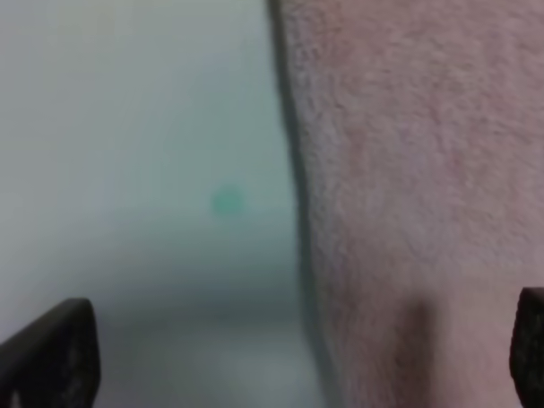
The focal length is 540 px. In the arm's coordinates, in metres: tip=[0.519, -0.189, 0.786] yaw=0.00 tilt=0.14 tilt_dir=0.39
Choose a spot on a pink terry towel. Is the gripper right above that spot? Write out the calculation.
Pink terry towel: pixel (433, 82)
Going straight down, the gripper lands at: (274, 249)
Gap right in the image ~ 0.038 m
Gap up in the image ~ 0.049 m
Image right, in the arm's axes = (cos(yaw), sin(yaw)) = (cos(0.00), sin(0.00)) = (1.000, 0.000)
Image up, in the arm's axes = (-sin(yaw), cos(yaw)) = (0.000, 1.000)
Move = gap right * image right + gap up * image up = 0.038 * (1.000, 0.000) + 0.049 * (0.000, 1.000) = (0.038, 0.049) m
New position = tip + move = (0.519, -0.189) + (0.038, 0.049) = (0.557, -0.140) m
Length of the move = sqrt(0.038**2 + 0.049**2) = 0.062 m
Lined up (within 0.02 m)? 0.062 >= 0.02, so no
